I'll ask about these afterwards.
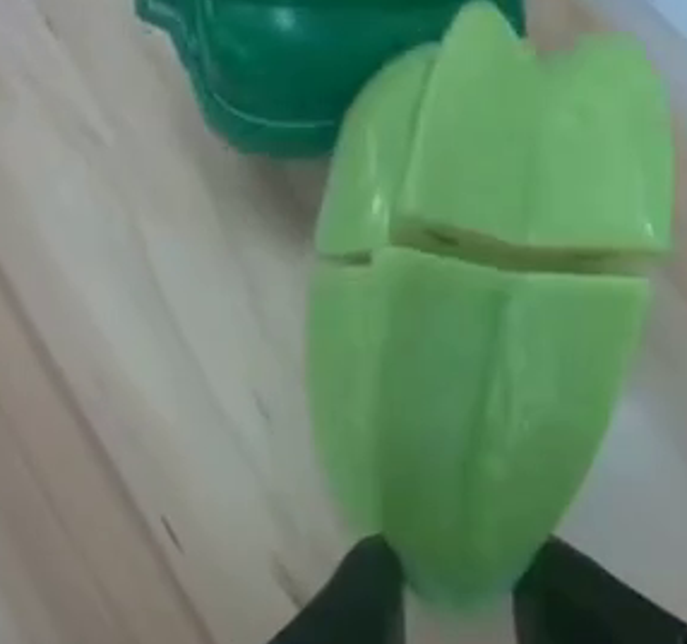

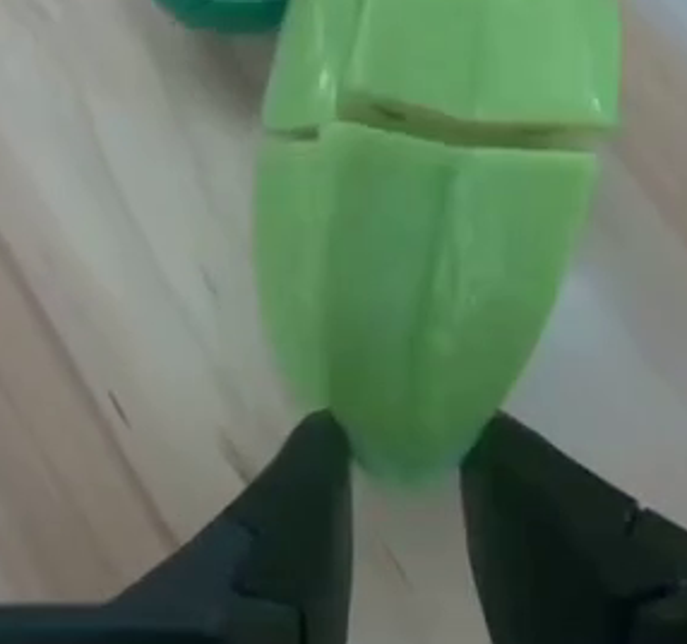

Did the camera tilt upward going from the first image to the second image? no
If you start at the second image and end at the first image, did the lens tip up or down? up
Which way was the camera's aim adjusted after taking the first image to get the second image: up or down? down
